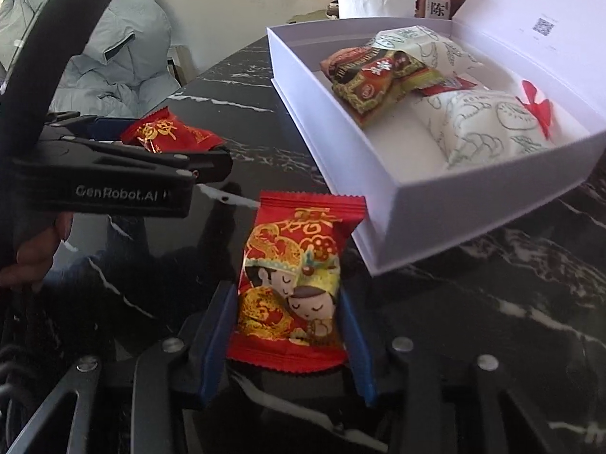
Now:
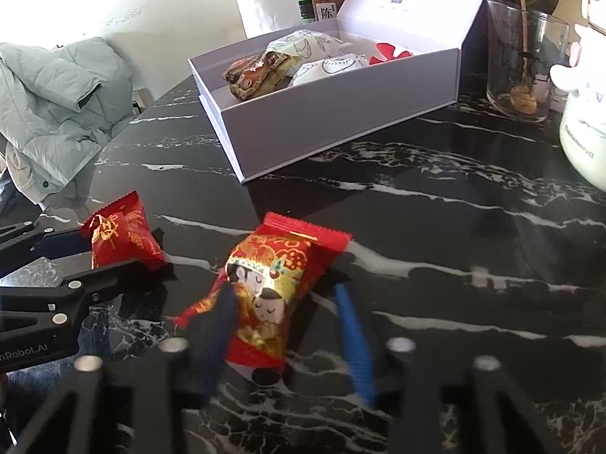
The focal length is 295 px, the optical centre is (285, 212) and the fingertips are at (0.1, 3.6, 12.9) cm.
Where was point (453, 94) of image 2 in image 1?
[589, 171]
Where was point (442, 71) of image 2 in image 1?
[594, 151]
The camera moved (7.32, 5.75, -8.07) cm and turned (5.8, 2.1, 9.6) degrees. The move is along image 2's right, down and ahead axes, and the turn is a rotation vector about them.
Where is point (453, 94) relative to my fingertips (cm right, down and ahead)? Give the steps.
Same point in image 1: (589, 171)
Lens distortion: too large to triangulate
Depth ≈ 23.5 cm
Right of the camera ≈ 16.3 cm
Down from the camera ≈ -11.4 cm
Offset = (right, down, depth) - fingertips = (16.3, -11.4, 23.5) - (0.1, 3.6, 12.9) = (16.2, -15.0, 10.6) cm
Between the fingers? no
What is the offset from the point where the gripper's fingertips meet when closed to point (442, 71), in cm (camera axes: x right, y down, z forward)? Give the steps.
Same point in image 1: (594, 151)
Lens distortion: too large to triangulate
Depth ≈ 21.4 cm
Right of the camera ≈ 14.0 cm
Down from the camera ≈ -12.5 cm
Offset = (right, down, depth) - fingertips = (14.0, -12.5, 21.4) - (0.1, 3.6, 12.9) = (13.9, -16.1, 8.5) cm
Between the fingers? no
